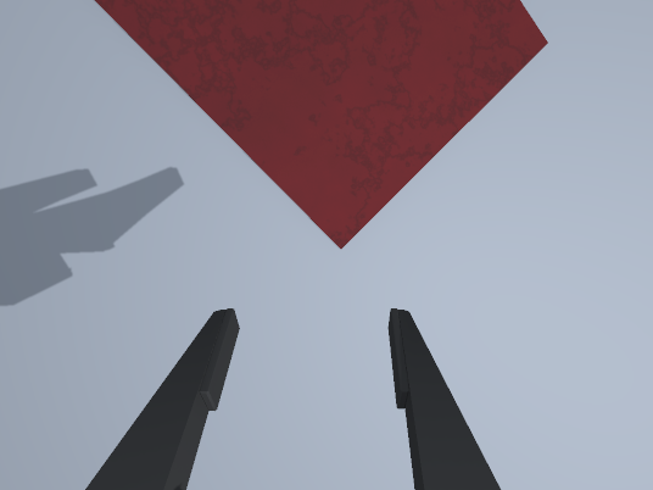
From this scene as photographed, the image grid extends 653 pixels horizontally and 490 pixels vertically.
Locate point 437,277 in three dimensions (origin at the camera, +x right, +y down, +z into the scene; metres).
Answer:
(0.102, 0.030, 0.323)

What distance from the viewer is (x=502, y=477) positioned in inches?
13.78

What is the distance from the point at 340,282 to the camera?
31.5cm

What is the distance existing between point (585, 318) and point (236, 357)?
0.336 m

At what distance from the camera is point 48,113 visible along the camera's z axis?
28.5 centimetres

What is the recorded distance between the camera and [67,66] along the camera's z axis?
28.3 cm

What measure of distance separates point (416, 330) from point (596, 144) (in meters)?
0.335

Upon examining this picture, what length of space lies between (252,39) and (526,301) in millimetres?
322

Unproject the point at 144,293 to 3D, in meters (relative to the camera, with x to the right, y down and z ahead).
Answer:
(-0.141, 0.039, 0.302)

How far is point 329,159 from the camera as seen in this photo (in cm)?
30.2

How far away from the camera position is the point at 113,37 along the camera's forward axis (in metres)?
0.284

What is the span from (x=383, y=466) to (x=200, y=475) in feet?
0.544

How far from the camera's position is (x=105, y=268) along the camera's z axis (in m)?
0.298

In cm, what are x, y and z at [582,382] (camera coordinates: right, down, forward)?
(26.7, 14.3, 34.8)

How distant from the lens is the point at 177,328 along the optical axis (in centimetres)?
30.6

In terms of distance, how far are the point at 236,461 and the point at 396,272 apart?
21.9 cm

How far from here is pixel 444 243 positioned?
320mm
